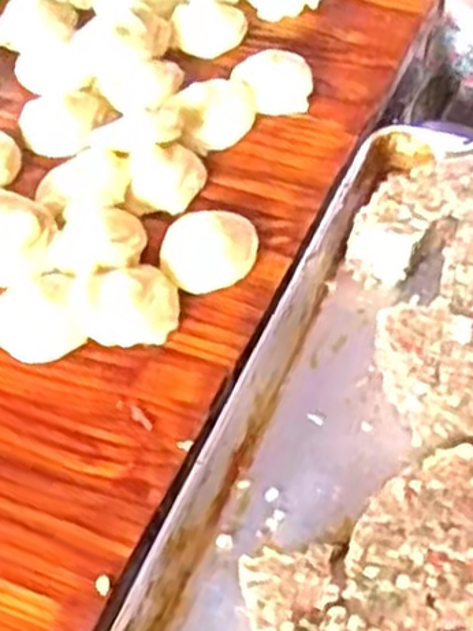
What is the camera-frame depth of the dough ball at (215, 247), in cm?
80.7
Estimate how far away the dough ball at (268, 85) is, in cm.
94.1
